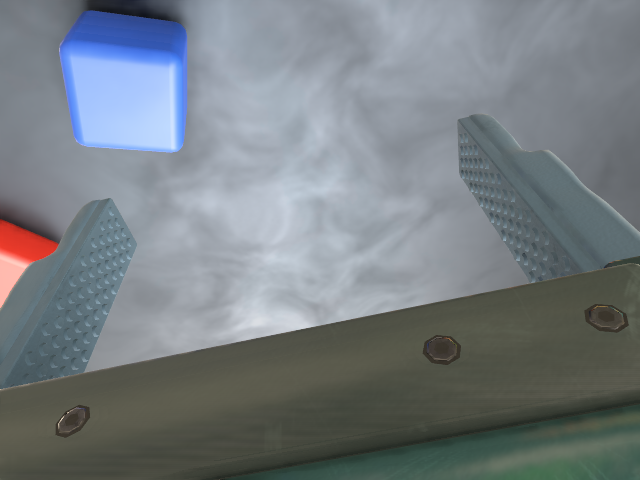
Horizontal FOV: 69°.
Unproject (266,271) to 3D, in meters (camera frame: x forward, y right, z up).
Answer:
(0.364, -0.042, -0.025)

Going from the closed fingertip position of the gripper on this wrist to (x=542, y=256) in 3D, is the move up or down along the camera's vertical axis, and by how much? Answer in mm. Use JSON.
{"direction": "down", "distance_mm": 21}

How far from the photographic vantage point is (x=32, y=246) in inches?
11.54

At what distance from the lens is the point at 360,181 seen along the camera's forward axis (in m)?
0.32

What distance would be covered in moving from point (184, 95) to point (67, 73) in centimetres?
5.0

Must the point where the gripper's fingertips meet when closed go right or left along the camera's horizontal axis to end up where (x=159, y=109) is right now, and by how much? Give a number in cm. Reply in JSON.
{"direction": "left", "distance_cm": 6.3}

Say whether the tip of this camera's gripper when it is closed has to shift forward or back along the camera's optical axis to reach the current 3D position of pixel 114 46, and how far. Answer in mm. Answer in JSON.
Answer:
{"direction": "forward", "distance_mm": 43}

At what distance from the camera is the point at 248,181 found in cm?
30.5

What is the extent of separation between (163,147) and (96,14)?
6.8cm

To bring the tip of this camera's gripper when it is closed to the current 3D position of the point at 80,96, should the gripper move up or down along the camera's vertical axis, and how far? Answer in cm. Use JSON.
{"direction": "up", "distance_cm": 4.5}

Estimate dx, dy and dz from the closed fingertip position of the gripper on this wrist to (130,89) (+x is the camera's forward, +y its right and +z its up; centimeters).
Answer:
(5.2, -7.2, 4.8)

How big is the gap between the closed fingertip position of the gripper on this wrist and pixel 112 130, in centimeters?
11.1

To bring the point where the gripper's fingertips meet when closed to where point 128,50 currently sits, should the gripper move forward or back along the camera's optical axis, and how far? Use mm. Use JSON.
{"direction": "forward", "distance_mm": 44}

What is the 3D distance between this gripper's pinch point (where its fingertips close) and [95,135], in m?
0.12

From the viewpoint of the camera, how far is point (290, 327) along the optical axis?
0.42 meters

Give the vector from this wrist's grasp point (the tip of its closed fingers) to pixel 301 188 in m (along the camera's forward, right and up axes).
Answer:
(0.165, -0.002, 0.017)

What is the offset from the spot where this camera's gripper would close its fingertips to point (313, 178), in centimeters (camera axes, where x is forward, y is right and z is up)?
(16.1, 0.6, 2.4)

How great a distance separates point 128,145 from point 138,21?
0.06 metres

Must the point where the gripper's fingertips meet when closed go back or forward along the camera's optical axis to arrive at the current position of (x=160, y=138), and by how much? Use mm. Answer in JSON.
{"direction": "forward", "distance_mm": 70}

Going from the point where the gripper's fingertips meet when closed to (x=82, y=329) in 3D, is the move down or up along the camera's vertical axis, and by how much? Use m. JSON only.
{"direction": "down", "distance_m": 0.041}
